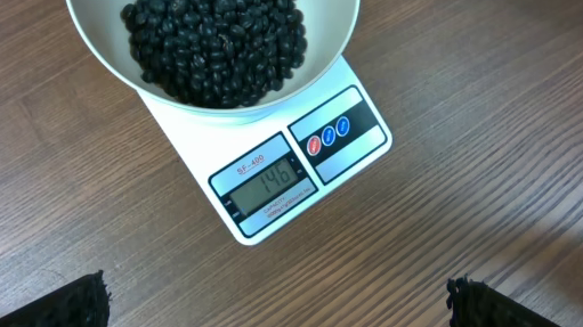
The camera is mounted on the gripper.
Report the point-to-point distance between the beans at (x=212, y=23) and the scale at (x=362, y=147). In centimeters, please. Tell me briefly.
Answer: Approximately 14.7 cm.
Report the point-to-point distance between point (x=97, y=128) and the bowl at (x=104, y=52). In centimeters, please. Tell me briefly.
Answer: Approximately 9.9 cm.
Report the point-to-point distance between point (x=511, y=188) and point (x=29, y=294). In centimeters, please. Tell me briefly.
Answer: Approximately 40.4 cm.
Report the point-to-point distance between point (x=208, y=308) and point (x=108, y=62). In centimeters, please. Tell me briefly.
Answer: Approximately 18.8 cm.
